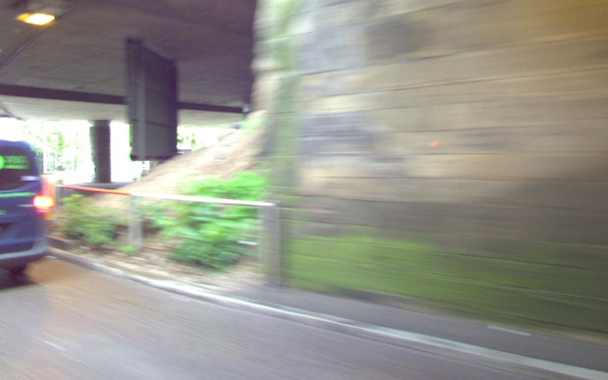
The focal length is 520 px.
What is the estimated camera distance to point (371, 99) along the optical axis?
5.16m

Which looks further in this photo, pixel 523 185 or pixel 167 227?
pixel 167 227

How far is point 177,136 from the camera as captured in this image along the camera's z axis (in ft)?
49.2

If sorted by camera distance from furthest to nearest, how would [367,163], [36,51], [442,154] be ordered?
[36,51], [367,163], [442,154]

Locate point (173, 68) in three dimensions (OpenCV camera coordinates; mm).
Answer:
(-3860, -3502, 14889)

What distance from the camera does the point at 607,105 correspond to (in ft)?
13.5

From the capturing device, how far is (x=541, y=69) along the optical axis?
4.37m

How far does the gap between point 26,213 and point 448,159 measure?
4.73 metres

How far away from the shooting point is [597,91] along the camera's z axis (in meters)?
4.13

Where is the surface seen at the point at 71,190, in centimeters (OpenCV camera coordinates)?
(-410, 2, 874)

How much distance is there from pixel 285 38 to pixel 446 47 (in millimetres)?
1789

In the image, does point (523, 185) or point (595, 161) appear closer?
point (595, 161)

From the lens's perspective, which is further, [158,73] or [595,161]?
[158,73]

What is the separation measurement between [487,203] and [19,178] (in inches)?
196

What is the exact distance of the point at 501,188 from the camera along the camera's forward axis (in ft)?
14.8

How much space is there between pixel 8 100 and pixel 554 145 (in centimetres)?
2390

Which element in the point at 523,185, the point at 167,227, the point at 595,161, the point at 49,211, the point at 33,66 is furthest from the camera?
the point at 33,66

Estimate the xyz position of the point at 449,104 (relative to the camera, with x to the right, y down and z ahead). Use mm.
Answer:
(1263, -739, 4753)

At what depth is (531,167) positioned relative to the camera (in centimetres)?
441

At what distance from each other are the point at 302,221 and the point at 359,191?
748mm

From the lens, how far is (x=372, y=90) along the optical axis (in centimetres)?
524

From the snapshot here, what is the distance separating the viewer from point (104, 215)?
9181 mm

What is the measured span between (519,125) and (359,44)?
1.67 metres
